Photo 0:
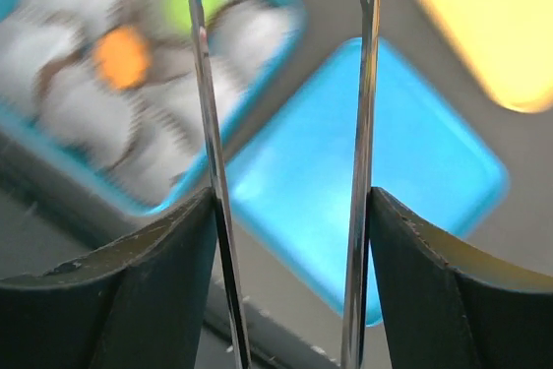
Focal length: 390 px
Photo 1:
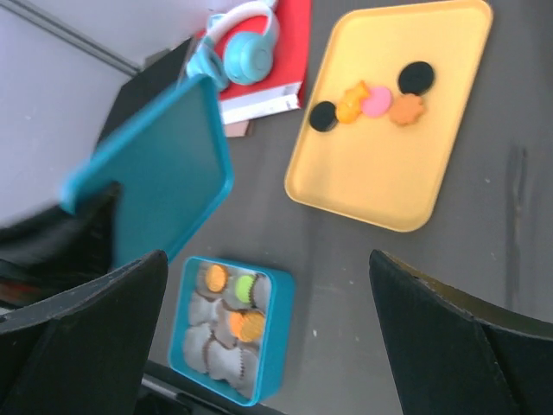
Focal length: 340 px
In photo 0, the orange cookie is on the left.
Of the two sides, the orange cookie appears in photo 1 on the right.
